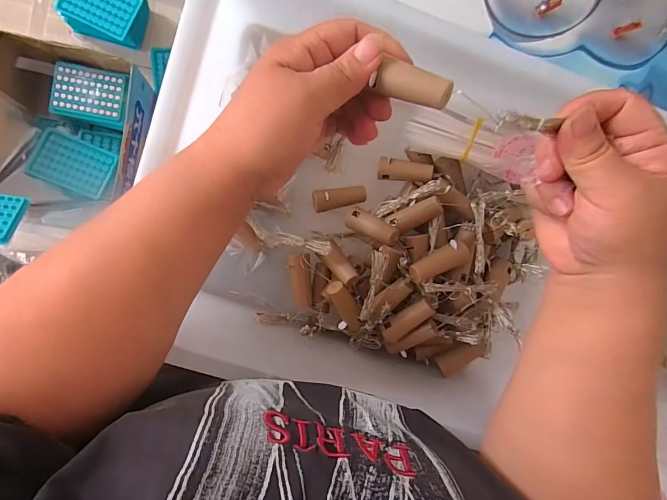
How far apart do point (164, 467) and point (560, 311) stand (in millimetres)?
251

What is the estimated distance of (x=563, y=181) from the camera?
0.775 ft

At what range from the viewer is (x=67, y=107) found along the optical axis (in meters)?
0.69

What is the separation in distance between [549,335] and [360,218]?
6.71 inches

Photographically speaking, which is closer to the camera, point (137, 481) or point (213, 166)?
point (137, 481)

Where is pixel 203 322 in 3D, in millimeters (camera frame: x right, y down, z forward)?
(-108, 60, 310)

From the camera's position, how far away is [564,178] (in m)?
0.23

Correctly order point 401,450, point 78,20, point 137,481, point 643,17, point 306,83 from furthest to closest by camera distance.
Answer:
point 78,20 → point 643,17 → point 401,450 → point 306,83 → point 137,481

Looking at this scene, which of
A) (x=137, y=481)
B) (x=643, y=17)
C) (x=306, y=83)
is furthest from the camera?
(x=643, y=17)

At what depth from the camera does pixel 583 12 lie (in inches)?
14.28

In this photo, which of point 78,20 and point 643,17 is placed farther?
point 78,20

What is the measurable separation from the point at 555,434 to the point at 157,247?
274 millimetres

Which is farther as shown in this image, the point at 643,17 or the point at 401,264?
the point at 643,17

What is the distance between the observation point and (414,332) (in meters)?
0.35

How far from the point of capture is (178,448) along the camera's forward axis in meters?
0.17

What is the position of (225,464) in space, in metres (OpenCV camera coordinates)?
(-0.049, 0.097, 0.171)

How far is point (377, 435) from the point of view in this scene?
0.23m

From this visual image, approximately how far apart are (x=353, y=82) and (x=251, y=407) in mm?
187

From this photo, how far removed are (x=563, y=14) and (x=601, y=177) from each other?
230mm

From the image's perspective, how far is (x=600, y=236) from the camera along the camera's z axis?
0.734ft

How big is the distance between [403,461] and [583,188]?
0.599 feet

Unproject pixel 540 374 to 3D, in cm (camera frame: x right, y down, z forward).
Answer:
(14.1, 8.5, 27.3)

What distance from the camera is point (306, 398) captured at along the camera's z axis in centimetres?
24.4
